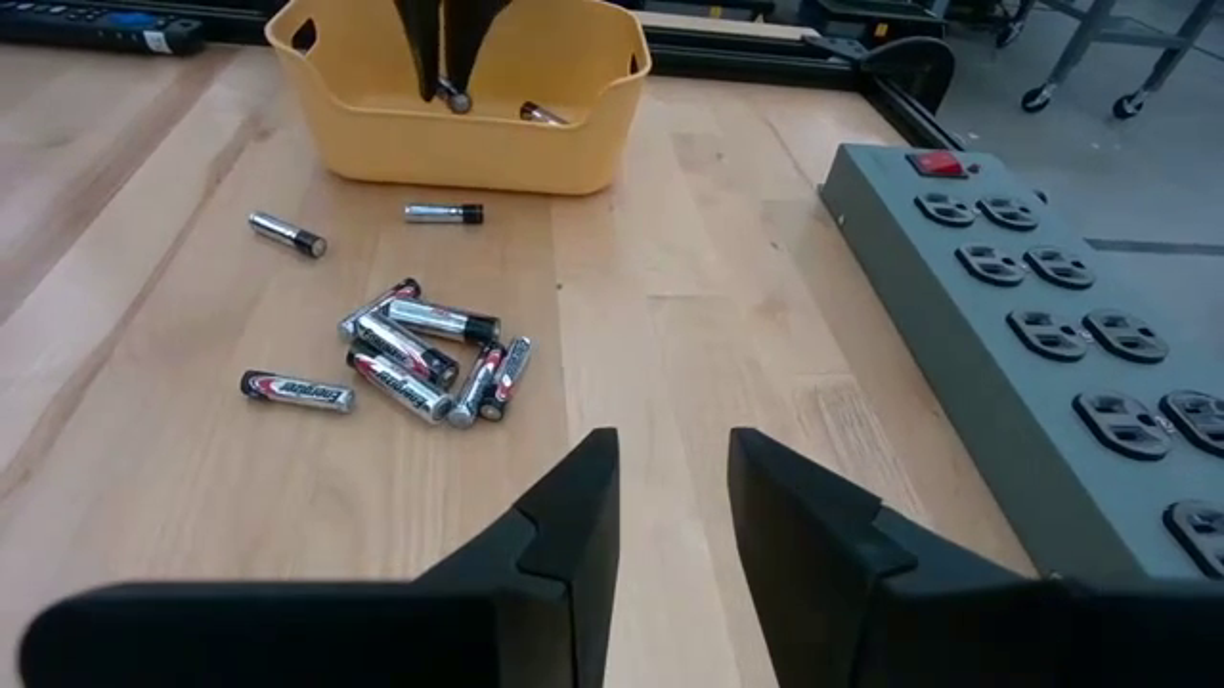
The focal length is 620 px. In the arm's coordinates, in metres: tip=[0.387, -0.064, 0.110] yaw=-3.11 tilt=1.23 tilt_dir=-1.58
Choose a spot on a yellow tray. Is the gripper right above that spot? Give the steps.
Yellow tray: pixel (563, 58)
Going straight down, the gripper lands: below the image
Offset right in the image: about -0.042 m
Offset up in the image: about 0.389 m
Image right, in the arm's axes = (cos(yaw), sin(yaw)) = (cos(-3.11), sin(-3.11)) = (-1.000, -0.032)
Image up, in the arm's axes = (-sin(yaw), cos(yaw)) = (0.032, -1.000)
Move = offset right * image right + offset up * image up = -0.042 * (-1.000, -0.032) + 0.389 * (0.032, -1.000) = (0.054, -0.388) m
Goal = tip + move = (0.387, -0.064) + (0.054, -0.388) = (0.441, -0.452) m
Length of the move = sqrt(0.054^2 + (-0.388)^2) = 0.392 m
Lined up (within 0.02 m)? 0.392 >= 0.02, so no
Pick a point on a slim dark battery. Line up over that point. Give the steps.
Slim dark battery: pixel (511, 369)
Going straight down, the gripper lands: below the image
Offset right in the image: about -0.044 m
Offset up in the image: about 0.123 m
Image right, in the arm's axes = (cos(yaw), sin(yaw)) = (cos(-3.11), sin(-3.11)) = (-1.000, -0.032)
Image up, in the arm's axes = (-sin(yaw), cos(yaw)) = (0.032, -1.000)
Move = offset right * image right + offset up * image up = -0.044 * (-1.000, -0.032) + 0.123 * (0.032, -1.000) = (0.048, -0.122) m
Goal = tip + move = (0.387, -0.064) + (0.048, -0.122) = (0.435, -0.186) m
Length of the move = sqrt(0.048^2 + (-0.122)^2) = 0.131 m
Lined up before moving (within 0.02 m)? 0.131 >= 0.02, so no
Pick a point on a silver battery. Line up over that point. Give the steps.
Silver battery: pixel (410, 390)
Going straight down, the gripper lands: below the image
Offset right in the image: about -0.082 m
Offset up in the image: about 0.105 m
Image right, in the arm's axes = (cos(yaw), sin(yaw)) = (cos(-3.11), sin(-3.11)) = (-1.000, -0.032)
Image up, in the arm's axes = (-sin(yaw), cos(yaw)) = (0.032, -1.000)
Move = offset right * image right + offset up * image up = -0.082 * (-1.000, -0.032) + 0.105 * (0.032, -1.000) = (0.085, -0.102) m
Goal = tip + move = (0.387, -0.064) + (0.085, -0.102) = (0.472, -0.166) m
Length of the move = sqrt(0.085^2 + (-0.102)^2) = 0.133 m
Lined up before moving (within 0.02 m)? 0.133 >= 0.02, so no
